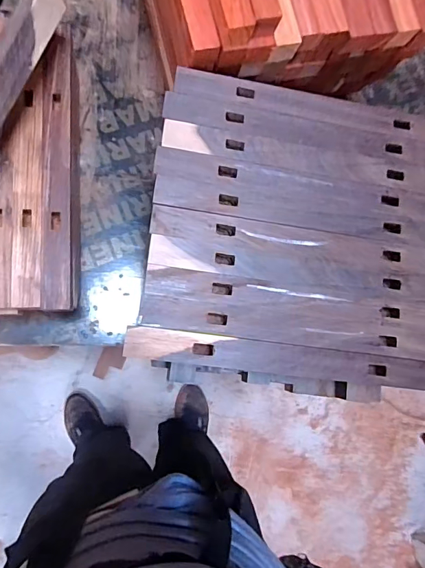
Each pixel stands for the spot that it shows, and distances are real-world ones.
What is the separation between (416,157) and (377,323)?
18.9 centimetres

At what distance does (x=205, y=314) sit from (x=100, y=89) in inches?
16.47

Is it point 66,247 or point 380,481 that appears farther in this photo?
point 380,481

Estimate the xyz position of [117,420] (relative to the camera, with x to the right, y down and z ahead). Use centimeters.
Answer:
(-28.0, 39.9, 124.2)

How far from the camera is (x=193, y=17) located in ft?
1.473

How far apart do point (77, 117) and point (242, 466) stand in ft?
3.596

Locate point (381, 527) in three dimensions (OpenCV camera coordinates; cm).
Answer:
(52.7, 76.3, 137.7)

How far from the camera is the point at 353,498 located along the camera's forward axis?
4.504 feet

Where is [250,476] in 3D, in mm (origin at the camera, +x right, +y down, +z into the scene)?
(112, 583, 1308)

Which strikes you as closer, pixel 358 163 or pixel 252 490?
pixel 358 163

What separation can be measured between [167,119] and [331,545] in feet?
4.474

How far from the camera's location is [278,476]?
1359 mm

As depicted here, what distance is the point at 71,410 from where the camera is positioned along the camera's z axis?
47.70 inches

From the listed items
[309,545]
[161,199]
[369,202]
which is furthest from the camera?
[309,545]

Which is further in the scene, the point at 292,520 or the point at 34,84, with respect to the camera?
the point at 292,520

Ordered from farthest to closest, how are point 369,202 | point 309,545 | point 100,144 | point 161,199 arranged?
point 309,545
point 100,144
point 369,202
point 161,199

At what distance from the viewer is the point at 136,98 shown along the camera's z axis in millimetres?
637

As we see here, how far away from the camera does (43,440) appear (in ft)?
3.978

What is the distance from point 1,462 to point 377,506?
1159mm

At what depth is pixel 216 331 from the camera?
1.355 ft

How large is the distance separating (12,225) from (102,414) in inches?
36.01

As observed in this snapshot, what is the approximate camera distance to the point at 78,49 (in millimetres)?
627

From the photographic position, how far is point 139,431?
1244mm
